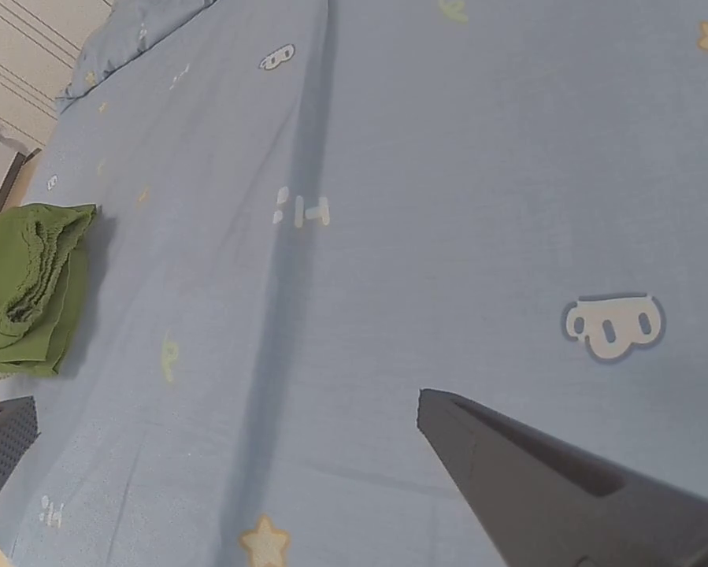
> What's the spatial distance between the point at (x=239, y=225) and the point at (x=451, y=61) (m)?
0.232 m
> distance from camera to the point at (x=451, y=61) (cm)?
31.3 cm
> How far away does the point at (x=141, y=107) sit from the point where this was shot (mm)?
584 mm
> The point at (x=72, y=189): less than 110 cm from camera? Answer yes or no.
yes
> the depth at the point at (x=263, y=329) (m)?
0.298 m
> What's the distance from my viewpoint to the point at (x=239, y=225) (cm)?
35.9 cm
